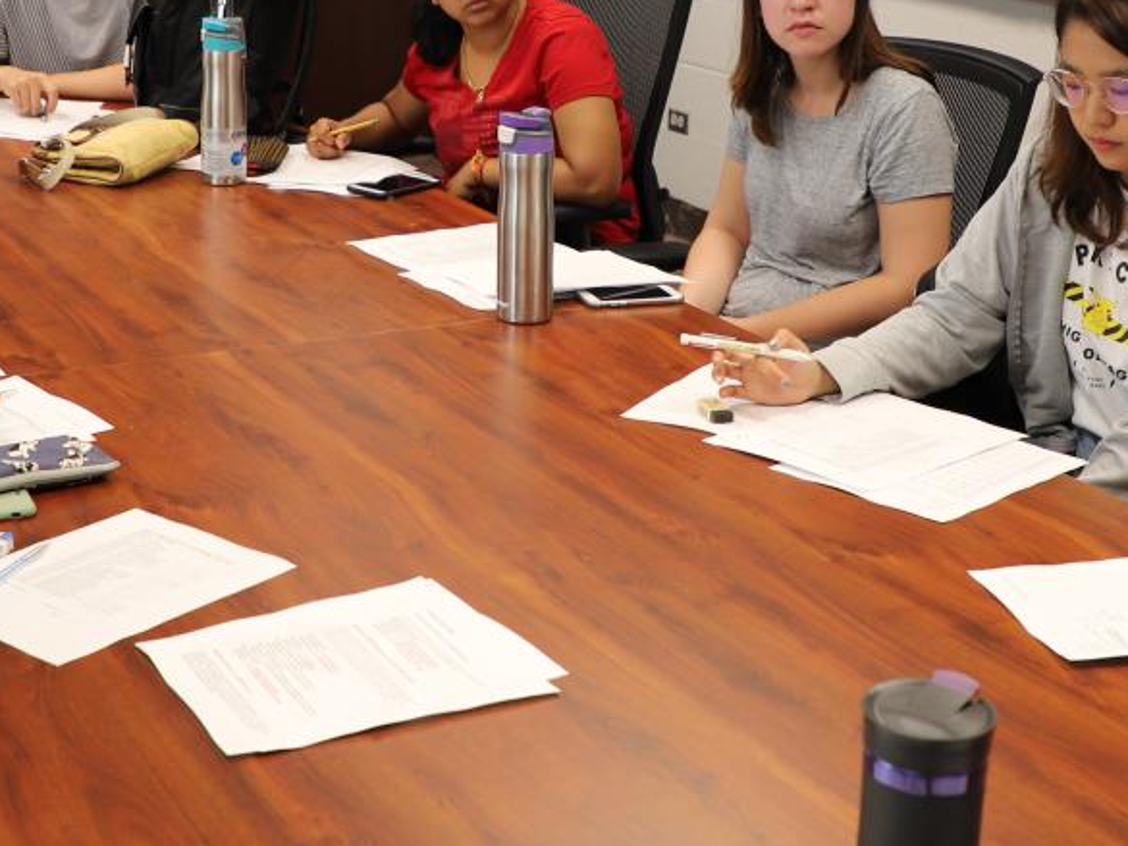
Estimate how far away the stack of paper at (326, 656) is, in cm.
155.7
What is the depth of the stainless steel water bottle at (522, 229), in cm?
250.0
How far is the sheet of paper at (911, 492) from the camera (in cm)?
198.0
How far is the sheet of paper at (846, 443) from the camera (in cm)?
210.5
